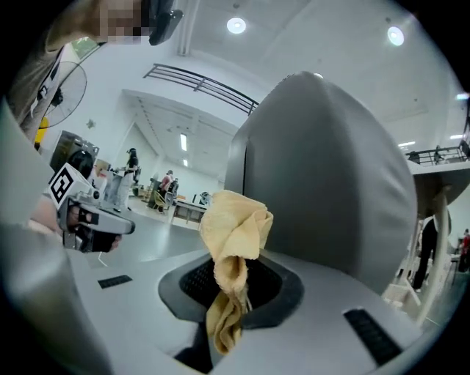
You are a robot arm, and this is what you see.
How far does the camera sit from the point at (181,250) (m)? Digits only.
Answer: 1.02
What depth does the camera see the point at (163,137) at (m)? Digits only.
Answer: 4.06
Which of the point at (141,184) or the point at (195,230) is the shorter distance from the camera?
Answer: point at (195,230)
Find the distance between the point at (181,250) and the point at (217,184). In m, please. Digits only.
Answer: 6.22
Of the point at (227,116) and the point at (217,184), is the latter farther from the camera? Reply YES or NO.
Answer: YES
